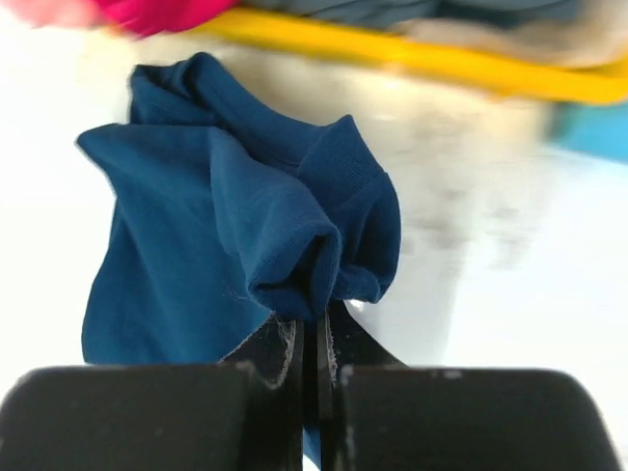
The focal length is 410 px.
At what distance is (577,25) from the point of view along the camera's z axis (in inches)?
8.04

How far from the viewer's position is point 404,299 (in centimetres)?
28.6

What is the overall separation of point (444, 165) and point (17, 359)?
0.331 metres

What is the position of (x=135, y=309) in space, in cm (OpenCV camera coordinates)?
(-10.8, 4.5, 24.5)

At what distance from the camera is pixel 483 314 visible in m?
0.287

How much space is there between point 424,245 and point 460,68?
0.386 feet

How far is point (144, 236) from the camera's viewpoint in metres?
0.227

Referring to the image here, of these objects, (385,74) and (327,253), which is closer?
(327,253)

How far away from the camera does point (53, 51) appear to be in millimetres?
277

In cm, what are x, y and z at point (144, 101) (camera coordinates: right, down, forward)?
(-9.4, -7.4, 22.4)

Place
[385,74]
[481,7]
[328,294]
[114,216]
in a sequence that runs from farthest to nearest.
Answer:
[385,74] → [114,216] → [481,7] → [328,294]

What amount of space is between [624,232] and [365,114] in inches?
8.01

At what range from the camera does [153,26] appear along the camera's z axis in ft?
0.603

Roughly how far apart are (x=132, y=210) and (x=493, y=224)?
0.235 meters

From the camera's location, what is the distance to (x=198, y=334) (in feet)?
0.734

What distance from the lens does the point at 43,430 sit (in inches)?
1.22

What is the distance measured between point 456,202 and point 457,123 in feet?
0.181

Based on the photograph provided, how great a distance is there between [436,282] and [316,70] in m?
0.171

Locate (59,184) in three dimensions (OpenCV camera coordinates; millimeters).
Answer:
(-177, -36, 281)

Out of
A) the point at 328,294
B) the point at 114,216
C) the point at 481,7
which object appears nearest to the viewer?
the point at 328,294

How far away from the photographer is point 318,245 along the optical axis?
11.5 cm

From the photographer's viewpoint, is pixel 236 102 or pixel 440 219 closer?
pixel 236 102
